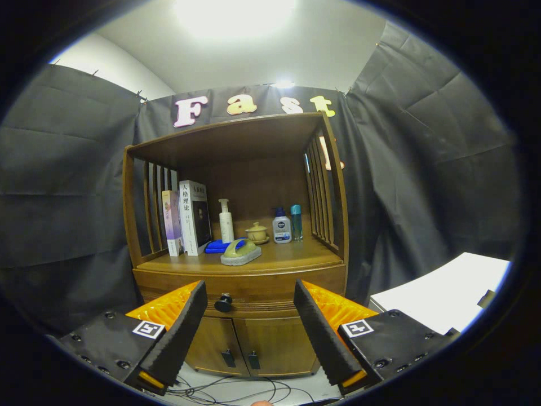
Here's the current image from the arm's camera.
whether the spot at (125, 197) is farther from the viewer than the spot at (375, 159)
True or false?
False

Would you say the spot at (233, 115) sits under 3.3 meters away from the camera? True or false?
True

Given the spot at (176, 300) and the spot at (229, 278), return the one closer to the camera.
The spot at (176, 300)

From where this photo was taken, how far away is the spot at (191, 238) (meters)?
0.52 meters

